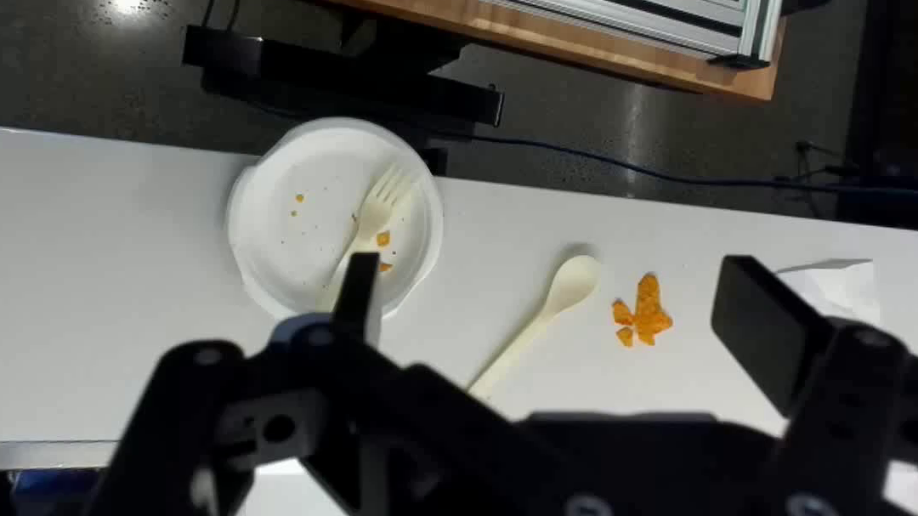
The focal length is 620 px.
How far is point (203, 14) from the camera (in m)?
1.08
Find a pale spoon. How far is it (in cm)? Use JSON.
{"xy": [573, 284], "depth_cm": 49.8}
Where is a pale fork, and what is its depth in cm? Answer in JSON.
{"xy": [377, 212], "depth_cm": 45.4}
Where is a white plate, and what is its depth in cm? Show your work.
Position in the image: (267, 218)
Edge pixels: (227, 219), (442, 215)
Apparent size = sqrt((442 - 227)^2 + (219 - 215)^2) = 215 px
True size ≈ 15.1 cm
Distance = focal length * true size / apparent size = 620 * 15.1 / 215 = 43.5 cm
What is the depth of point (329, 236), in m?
0.45
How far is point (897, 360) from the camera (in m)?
0.11
